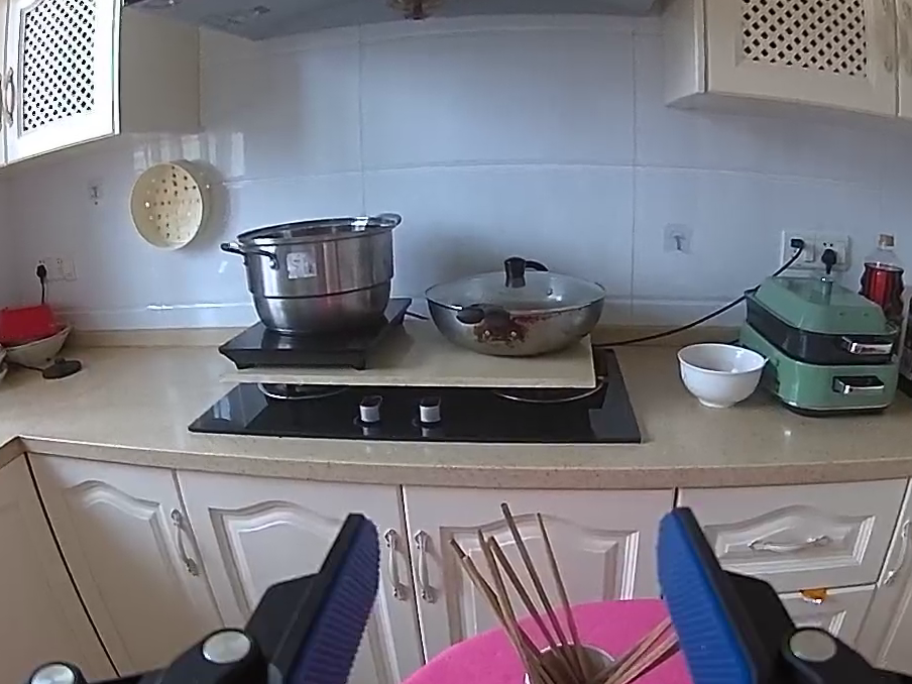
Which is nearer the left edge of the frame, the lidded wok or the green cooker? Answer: the lidded wok
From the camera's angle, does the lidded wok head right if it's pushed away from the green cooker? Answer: no
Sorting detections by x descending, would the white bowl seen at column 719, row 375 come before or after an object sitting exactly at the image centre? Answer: before
